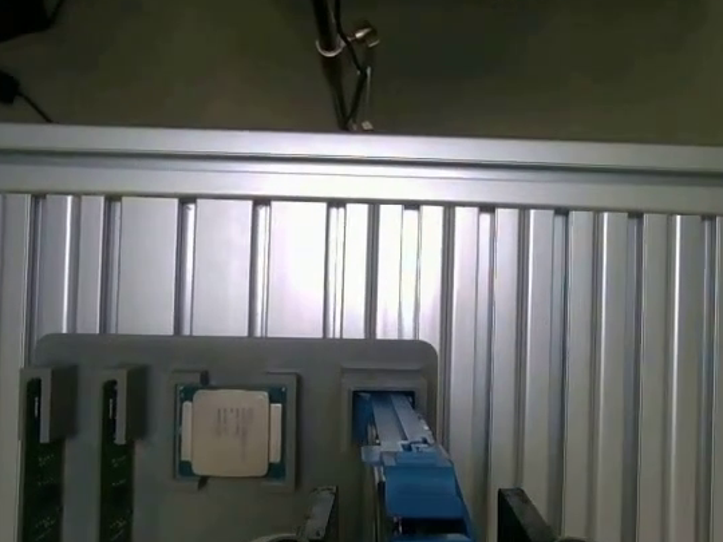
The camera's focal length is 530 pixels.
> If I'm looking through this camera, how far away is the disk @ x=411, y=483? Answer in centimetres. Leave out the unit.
11.5
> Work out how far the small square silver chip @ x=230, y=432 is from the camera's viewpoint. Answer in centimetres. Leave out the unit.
24.9
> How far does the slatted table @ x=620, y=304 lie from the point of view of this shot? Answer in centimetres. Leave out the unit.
27.4
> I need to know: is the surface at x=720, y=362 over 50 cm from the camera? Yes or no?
no
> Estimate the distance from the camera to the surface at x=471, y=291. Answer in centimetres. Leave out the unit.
27.6
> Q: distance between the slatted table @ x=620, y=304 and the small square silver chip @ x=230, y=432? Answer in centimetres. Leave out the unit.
21.0
